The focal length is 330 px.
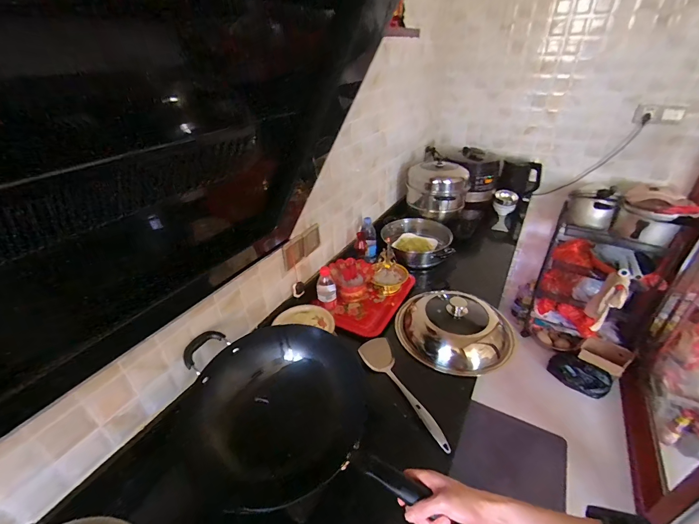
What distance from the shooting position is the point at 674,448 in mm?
1571

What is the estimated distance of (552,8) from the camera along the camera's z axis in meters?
1.487

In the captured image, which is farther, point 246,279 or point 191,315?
point 246,279

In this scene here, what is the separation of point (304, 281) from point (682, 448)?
6.399ft

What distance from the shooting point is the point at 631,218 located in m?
1.685

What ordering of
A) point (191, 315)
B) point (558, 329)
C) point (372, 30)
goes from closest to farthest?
point (372, 30) → point (191, 315) → point (558, 329)

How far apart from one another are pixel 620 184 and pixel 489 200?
0.628m

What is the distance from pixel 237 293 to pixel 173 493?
43.0 cm

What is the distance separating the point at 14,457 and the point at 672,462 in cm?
242.5

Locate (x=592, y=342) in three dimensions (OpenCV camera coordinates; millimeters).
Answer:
(1467, 488, 1994)

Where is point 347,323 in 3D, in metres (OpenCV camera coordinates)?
(-0.007, 0.202, 1.085)

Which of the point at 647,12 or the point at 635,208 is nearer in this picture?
the point at 647,12

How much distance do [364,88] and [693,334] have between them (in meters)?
2.074

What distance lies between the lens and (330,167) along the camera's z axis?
1.066 metres

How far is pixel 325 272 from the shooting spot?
1092 millimetres

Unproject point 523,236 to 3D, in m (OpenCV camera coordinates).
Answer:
(1.145, -0.170, 2.170)

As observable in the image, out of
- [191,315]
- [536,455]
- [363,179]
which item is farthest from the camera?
[536,455]

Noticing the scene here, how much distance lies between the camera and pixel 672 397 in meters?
1.622

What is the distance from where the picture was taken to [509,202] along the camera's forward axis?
5.964 feet

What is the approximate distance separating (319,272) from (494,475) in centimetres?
129.1

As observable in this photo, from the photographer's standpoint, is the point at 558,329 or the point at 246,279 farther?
the point at 558,329

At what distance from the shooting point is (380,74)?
3.885ft

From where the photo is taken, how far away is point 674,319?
2109mm
